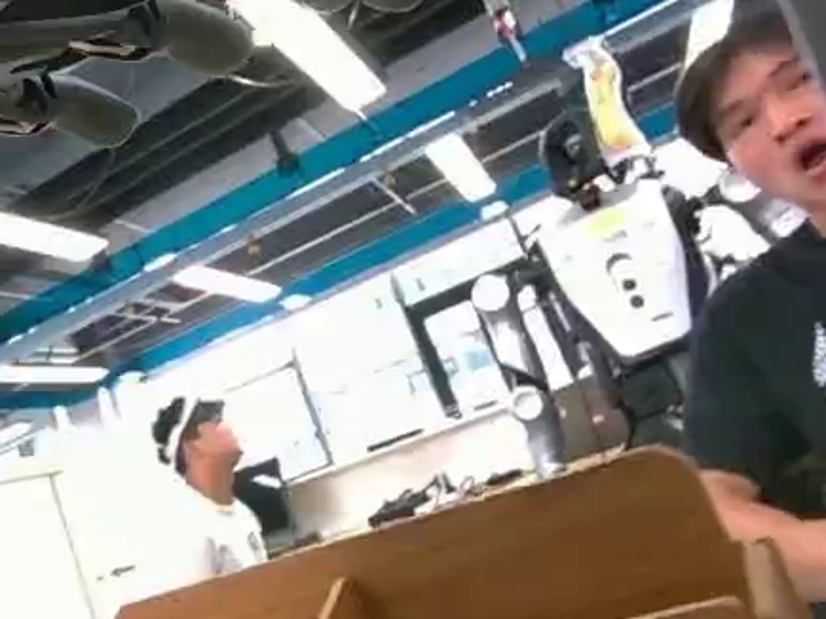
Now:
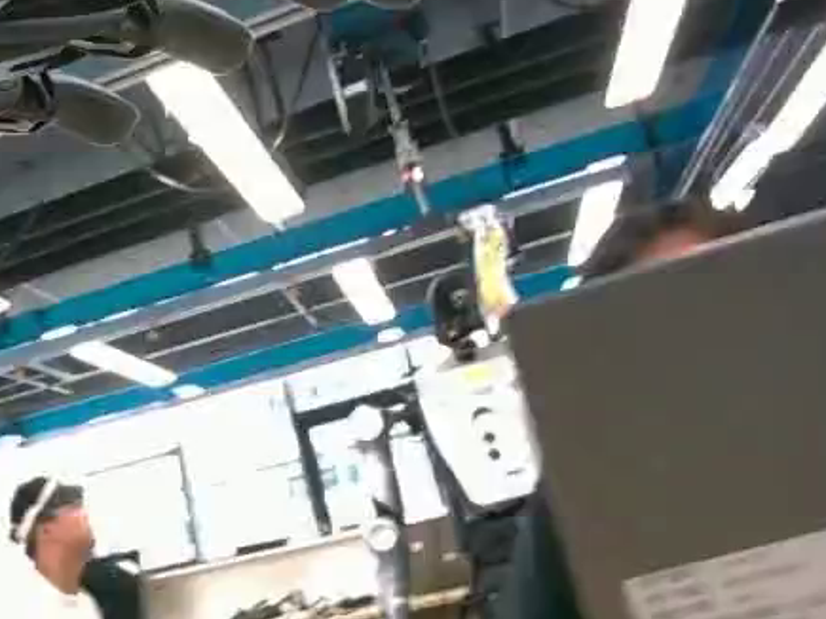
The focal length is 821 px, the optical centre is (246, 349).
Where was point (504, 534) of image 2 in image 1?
[654, 386]
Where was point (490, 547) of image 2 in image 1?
[643, 400]
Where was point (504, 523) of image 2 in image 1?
[654, 373]
